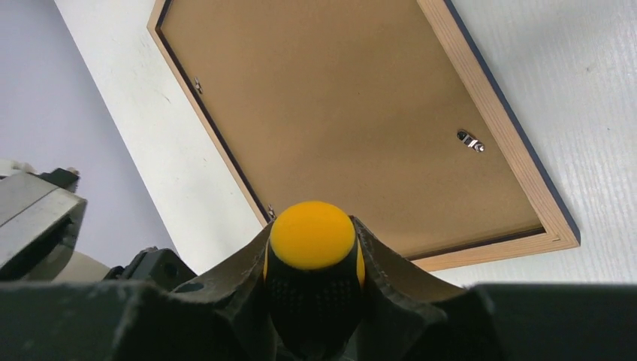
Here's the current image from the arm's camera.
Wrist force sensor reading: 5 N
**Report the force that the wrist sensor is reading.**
The wrist sensor reads 5 N.

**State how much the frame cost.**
can't tell from the photo

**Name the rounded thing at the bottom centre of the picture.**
a yellow-and-black tool handle

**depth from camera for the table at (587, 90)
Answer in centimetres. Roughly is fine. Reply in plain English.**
Approximately 20 cm.

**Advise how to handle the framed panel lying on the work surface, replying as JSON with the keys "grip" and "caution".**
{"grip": "hold it by the outer rim on opposite sides", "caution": "lift it evenly and avoid pressing on the middle"}

